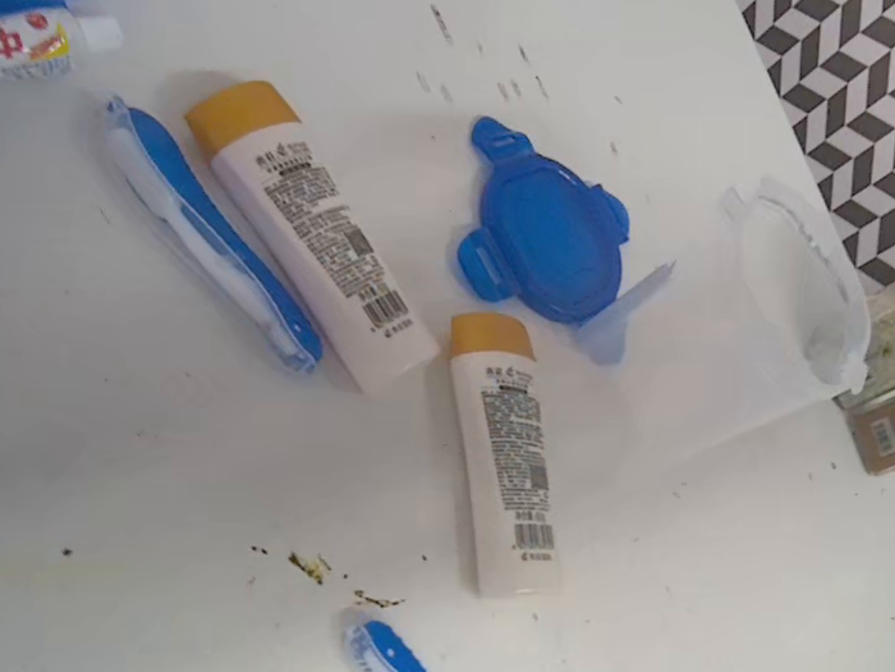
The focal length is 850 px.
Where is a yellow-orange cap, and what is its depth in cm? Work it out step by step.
Position in the image: (246, 106)
Opposite edges: (191, 133), (281, 96)
Apparent size = sqrt((281 - 191)^2 + (133 - 96)^2) = 97 px
Real size ≈ 3.7 cm
Depth = focal length * real size / apparent size = 850 * 3.7 / 97 = 32.4 cm
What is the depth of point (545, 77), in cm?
50.2
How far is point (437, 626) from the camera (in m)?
0.348
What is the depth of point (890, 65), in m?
0.660
